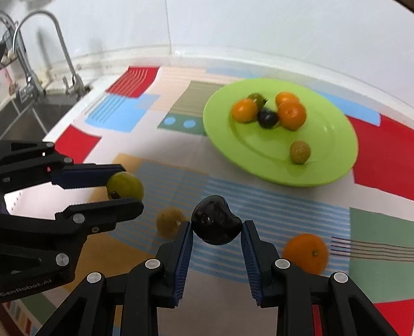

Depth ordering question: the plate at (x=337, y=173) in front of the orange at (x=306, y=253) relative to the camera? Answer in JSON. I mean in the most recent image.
{"answer": false}
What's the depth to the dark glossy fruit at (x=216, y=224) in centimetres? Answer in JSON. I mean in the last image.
{"answer_cm": 11.0}
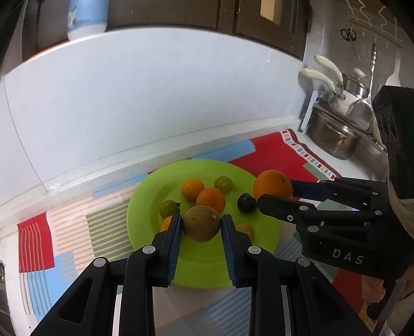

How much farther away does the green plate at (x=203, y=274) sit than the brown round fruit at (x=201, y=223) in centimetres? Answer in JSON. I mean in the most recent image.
{"answer_cm": 5.6}
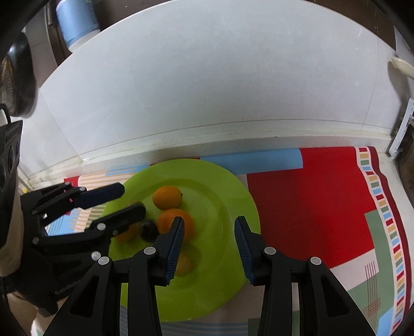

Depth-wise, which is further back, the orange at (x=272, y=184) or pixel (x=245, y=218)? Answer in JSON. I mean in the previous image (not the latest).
{"answer": "pixel (x=245, y=218)"}
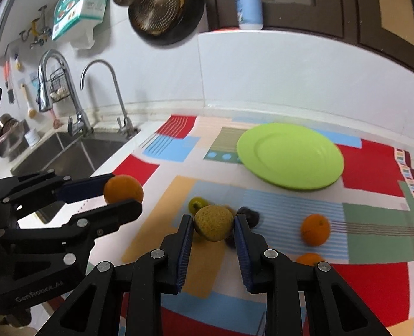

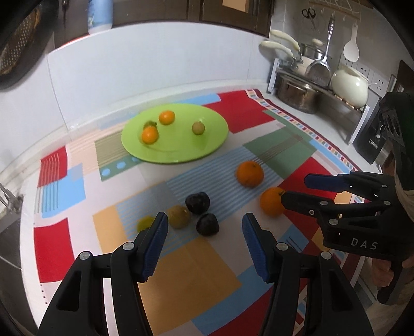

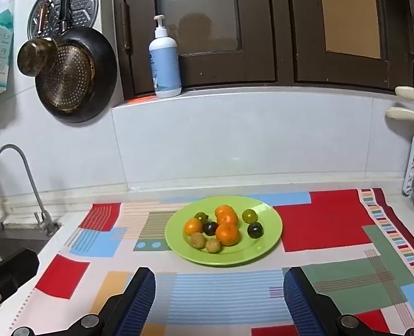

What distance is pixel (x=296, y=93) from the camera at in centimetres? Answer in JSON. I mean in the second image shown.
{"answer_cm": 42.4}
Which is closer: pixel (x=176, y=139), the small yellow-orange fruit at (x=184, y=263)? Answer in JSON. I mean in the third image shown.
{"answer": "small yellow-orange fruit at (x=184, y=263)"}
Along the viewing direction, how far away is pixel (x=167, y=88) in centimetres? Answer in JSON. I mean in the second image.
{"answer_cm": 22.3}
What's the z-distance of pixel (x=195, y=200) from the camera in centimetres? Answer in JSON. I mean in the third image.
{"answer_cm": 20.6}
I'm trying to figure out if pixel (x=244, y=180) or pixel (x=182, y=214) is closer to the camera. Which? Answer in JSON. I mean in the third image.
{"answer": "pixel (x=182, y=214)"}
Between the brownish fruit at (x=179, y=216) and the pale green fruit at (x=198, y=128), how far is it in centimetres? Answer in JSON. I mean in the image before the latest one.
{"answer_cm": 18.7}
